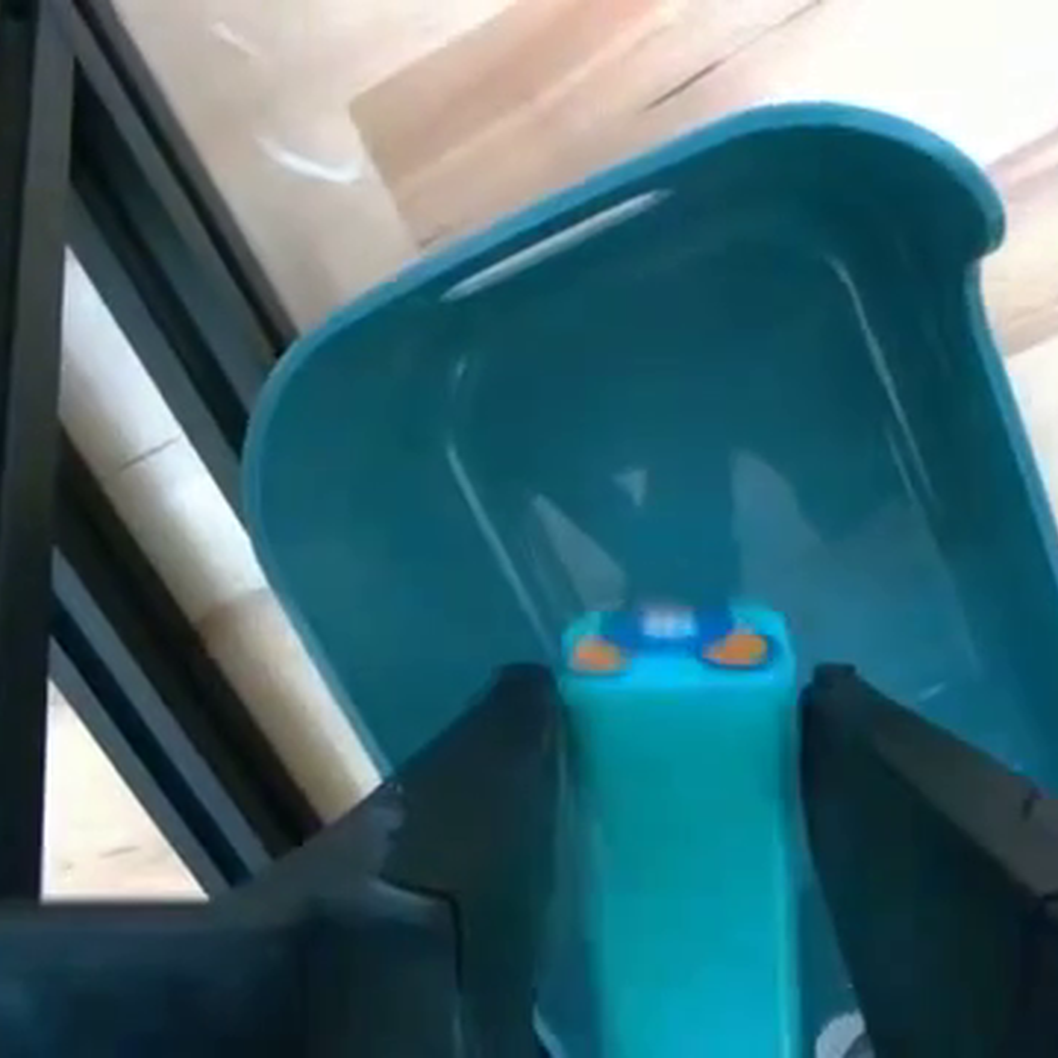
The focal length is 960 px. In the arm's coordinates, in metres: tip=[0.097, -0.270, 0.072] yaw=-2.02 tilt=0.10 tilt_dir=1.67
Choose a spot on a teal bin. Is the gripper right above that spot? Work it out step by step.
Teal bin: pixel (659, 401)
Going straight down, the gripper lands at: (681, 704)
Offset right in the picture ≈ -0.005 m
Offset up in the picture ≈ 0.015 m
Picture right, in the arm's axes = (cos(yaw), sin(yaw)) = (cos(-2.02), sin(-2.02)) = (-0.434, -0.901)
Picture up, in the arm's axes = (-sin(yaw), cos(yaw)) = (0.901, -0.434)
Move = offset right · picture right + offset up · picture up = -0.005 · (-0.434, -0.901) + 0.015 · (0.901, -0.434) = (0.016, -0.002) m
New position = tip + move = (0.097, -0.270) + (0.016, -0.002) = (0.113, -0.272) m
Length of the move = √(0.016² + (-0.002)²) = 0.016 m
Lined up (within 0.02 m)? 0.016 < 0.02, so yes
